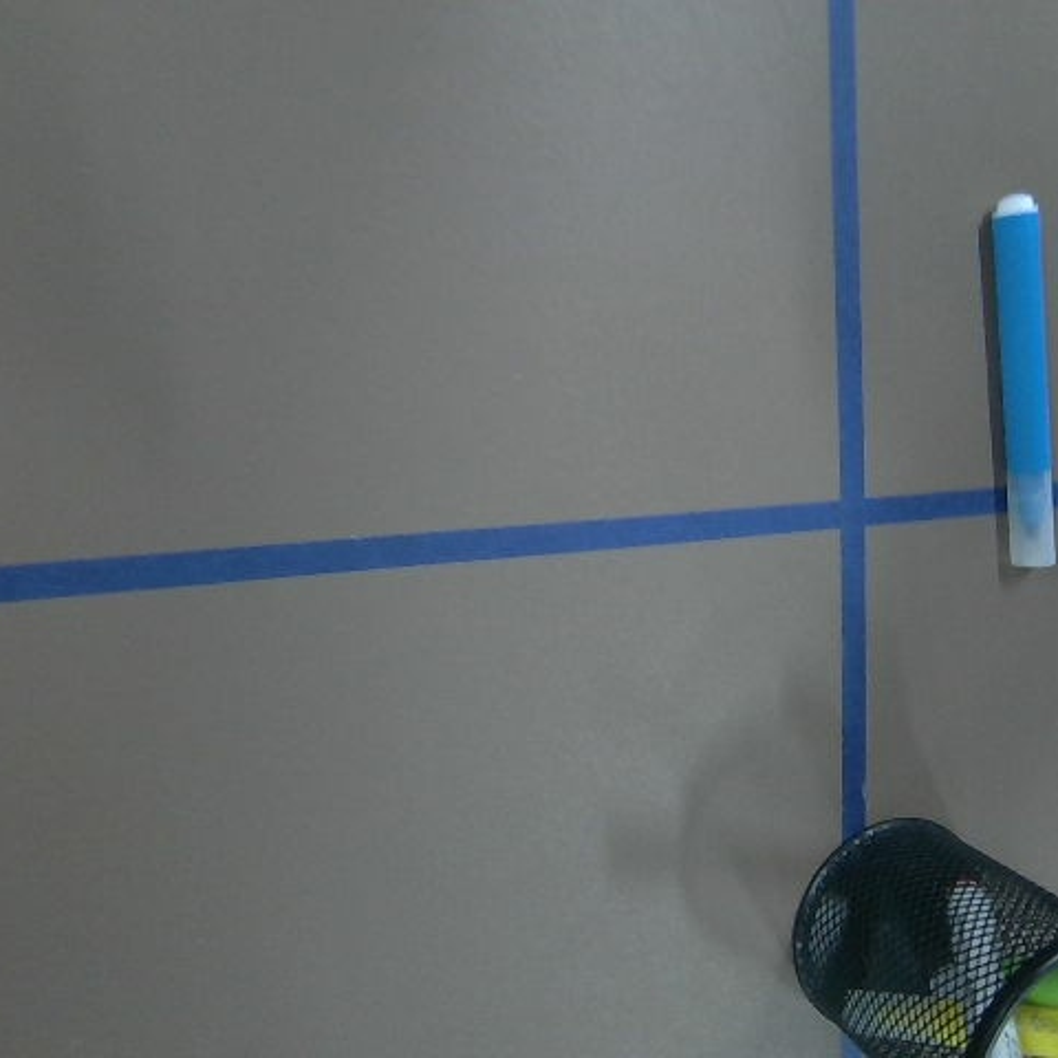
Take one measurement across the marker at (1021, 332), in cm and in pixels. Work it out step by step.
True size: about 13.2 cm
Opposite edges: (1014, 194), (1035, 566)
Size in the image = sqrt((1035 - 1014)^2 + (566 - 194)^2) = 373 px
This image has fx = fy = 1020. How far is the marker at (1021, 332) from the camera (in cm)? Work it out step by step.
Distance from the camera = focal length * true size / size in the image = 1020 * 13.2 / 373 = 36.1 cm
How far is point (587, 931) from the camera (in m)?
0.34
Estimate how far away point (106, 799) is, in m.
0.29
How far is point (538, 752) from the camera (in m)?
0.33
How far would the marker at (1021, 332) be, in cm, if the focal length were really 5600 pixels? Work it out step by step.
Distance from the camera = focal length * true size / size in the image = 5600 * 13.2 / 373 = 198.2 cm
